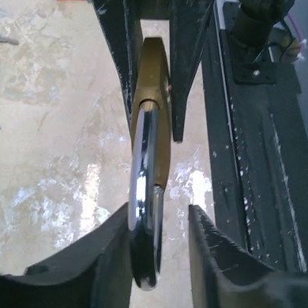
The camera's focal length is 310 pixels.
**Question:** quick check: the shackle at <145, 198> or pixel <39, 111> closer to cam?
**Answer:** The shackle at <145, 198>

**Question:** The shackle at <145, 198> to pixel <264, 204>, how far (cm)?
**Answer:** 32.8 cm

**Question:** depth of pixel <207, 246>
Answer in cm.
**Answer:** 9.4 cm

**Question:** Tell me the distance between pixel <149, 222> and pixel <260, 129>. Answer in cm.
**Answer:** 38.8 cm

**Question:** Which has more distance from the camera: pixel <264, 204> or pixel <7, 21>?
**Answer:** Pixel <7, 21>

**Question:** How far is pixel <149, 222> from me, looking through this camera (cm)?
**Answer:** 9.9 cm

